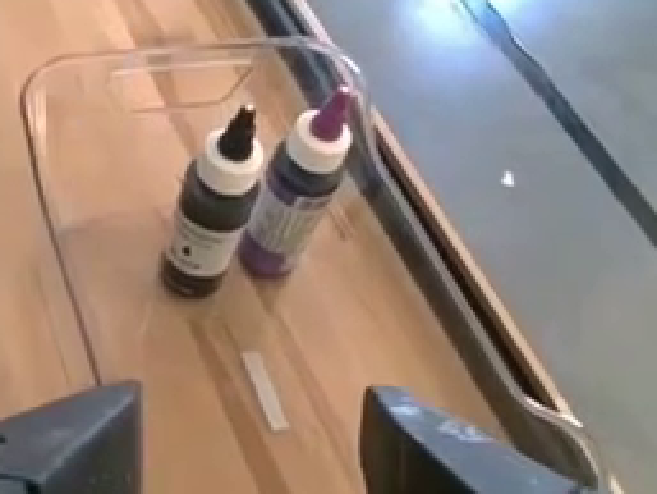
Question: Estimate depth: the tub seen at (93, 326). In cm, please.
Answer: about 39.6cm

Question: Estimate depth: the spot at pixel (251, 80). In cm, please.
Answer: about 54.2cm

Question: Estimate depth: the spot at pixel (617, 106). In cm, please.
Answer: about 217.9cm

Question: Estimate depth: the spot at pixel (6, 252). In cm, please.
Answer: about 40.4cm

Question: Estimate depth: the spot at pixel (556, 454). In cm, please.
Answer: about 43.1cm

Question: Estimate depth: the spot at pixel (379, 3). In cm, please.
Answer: about 213.0cm

